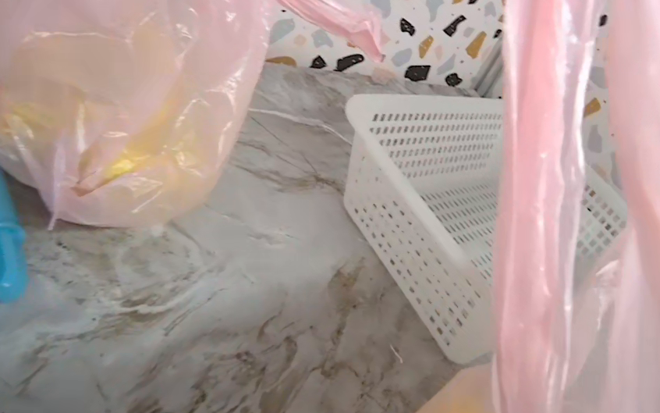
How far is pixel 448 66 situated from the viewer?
88.7 cm

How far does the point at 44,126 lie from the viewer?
1.127 ft

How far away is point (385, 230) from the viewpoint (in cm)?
48.1

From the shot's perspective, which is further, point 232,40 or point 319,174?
point 319,174

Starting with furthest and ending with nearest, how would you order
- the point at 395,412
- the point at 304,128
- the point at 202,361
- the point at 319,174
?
the point at 304,128
the point at 319,174
the point at 395,412
the point at 202,361

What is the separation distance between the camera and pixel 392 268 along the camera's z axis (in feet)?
1.614

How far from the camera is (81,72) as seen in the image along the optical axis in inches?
13.53

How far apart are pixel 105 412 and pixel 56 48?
0.195m

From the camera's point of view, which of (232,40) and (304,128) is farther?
(304,128)

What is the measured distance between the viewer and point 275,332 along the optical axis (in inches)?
16.54

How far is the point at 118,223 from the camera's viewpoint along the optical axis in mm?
365

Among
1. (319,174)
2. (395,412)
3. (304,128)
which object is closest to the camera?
(395,412)

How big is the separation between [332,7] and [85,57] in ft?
0.584

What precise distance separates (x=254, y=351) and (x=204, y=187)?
0.373 feet

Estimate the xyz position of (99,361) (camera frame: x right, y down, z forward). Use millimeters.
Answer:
(-128, 81, 362)

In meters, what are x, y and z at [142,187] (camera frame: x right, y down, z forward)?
(-0.113, -0.014, 0.372)

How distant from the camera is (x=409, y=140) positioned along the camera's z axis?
56.6 cm

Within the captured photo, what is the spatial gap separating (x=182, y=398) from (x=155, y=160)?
0.140m

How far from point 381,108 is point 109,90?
0.244 metres

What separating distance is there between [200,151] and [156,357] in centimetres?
12.4

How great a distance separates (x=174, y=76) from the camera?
38.0cm

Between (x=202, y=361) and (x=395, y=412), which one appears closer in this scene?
(x=202, y=361)

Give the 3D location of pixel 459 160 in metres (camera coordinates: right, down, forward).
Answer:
(0.168, -0.055, 0.650)
